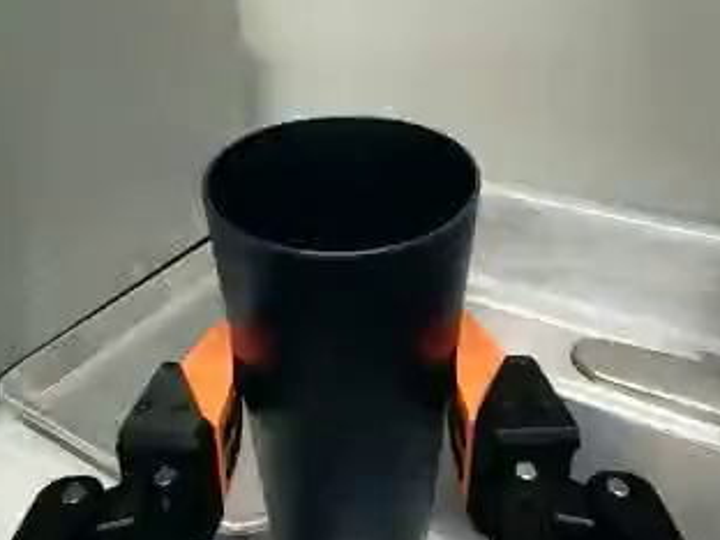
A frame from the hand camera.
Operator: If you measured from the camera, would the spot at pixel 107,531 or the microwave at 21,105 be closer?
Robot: The spot at pixel 107,531.
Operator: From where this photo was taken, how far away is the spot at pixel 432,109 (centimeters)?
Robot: 52.6 centimeters.
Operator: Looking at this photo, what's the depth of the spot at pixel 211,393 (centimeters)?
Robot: 14.8 centimeters.
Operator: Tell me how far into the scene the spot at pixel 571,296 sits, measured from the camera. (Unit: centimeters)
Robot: 51.8 centimeters.
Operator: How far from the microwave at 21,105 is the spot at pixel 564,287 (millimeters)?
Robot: 458 millimeters.
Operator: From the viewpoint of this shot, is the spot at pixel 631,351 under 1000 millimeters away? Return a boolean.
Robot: True
